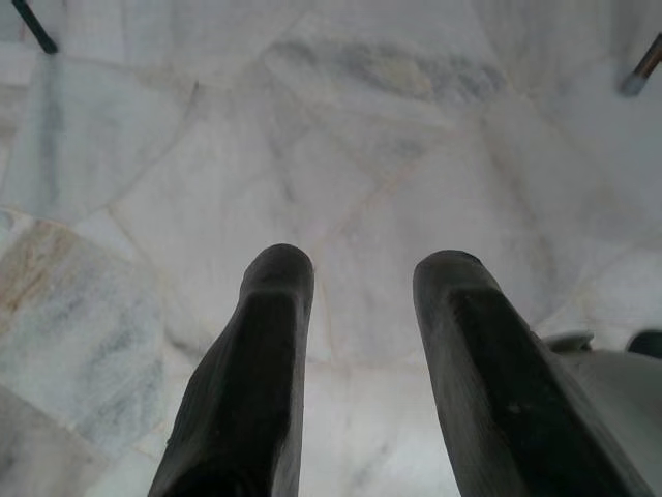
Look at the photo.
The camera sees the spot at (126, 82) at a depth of 705 mm.
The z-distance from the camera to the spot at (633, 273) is 563 mm.
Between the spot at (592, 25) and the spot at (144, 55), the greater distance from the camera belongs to the spot at (144, 55).
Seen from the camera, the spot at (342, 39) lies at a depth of 645 mm.
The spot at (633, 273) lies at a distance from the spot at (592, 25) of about 351 mm.
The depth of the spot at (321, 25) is 652 mm.
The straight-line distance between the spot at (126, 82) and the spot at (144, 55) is 54 mm.
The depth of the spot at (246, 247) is 656 mm.
